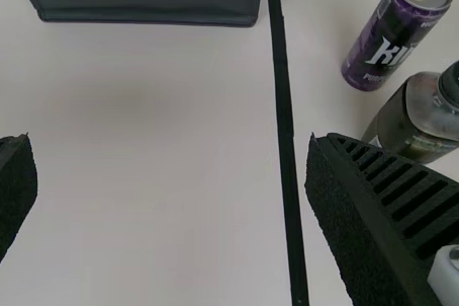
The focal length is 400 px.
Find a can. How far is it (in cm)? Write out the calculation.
Position in the image: (396, 29)
Edges: (374, 11), (416, 46)
Size in pixels = sqrt((416 - 374)^2 + (46 - 11)^2) = 55 px
Physical size ≈ 5.6 cm
Distance = focal length * physical size / size in pixels = 400 * 5.6 / 55 = 40.7 cm
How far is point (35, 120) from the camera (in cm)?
47.5
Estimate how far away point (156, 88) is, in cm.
49.5
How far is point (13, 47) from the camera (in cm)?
51.8
